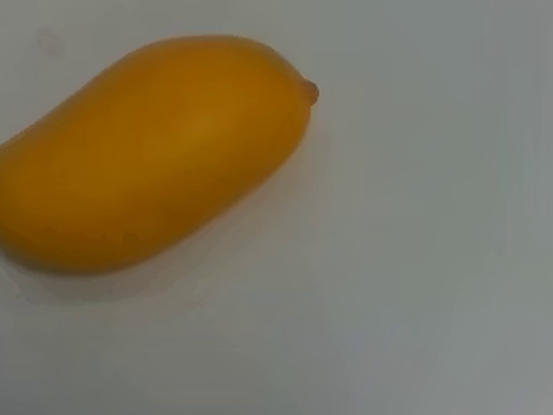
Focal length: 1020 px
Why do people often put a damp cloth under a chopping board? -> A damp cloth stops the board from sliding around while they cut.
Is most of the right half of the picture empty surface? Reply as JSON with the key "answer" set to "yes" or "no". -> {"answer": "yes"}
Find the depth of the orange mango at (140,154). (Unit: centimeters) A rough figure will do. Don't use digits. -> Thirty-four centimetres.
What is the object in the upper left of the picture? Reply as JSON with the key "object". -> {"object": "mango"}
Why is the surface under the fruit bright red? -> The surface under the fruit is actually a plain pale grey, not bright red.
